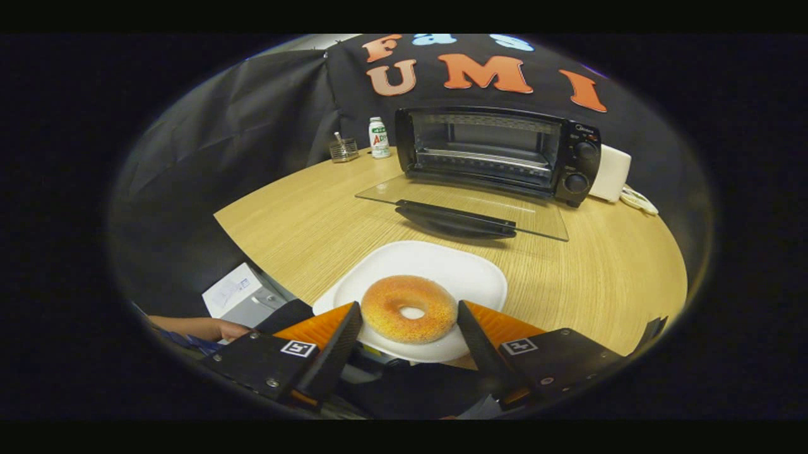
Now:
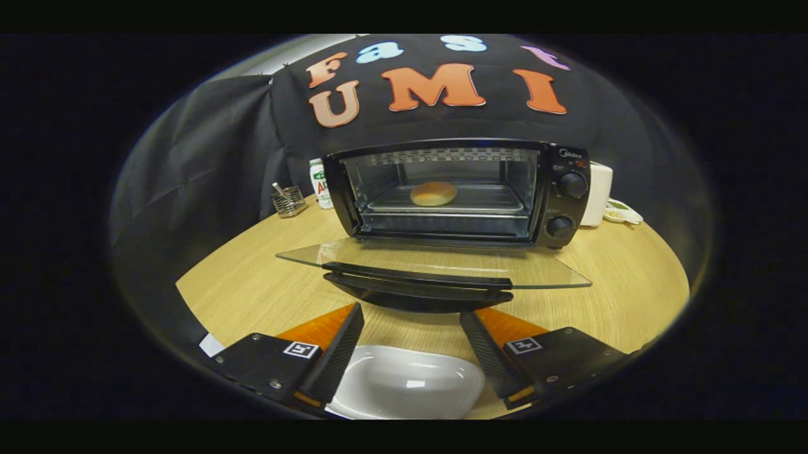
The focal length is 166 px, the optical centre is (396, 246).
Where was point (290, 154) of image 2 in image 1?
[343, 116]
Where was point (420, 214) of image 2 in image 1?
[465, 157]
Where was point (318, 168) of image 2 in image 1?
[377, 124]
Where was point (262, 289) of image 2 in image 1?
[322, 206]
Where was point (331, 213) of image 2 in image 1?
[382, 161]
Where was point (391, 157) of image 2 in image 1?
[446, 118]
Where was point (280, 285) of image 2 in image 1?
[343, 202]
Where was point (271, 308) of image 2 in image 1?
[333, 216]
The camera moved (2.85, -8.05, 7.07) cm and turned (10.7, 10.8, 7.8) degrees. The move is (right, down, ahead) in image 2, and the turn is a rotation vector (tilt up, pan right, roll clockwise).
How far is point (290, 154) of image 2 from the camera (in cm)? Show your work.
Match in image 1: (343, 116)
Lens distortion: too large to triangulate
Depth by eye ≈ 64.2 cm
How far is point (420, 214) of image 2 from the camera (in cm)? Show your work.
Match in image 1: (465, 157)
Lens distortion: too large to triangulate
Depth by eye ≈ 25.3 cm
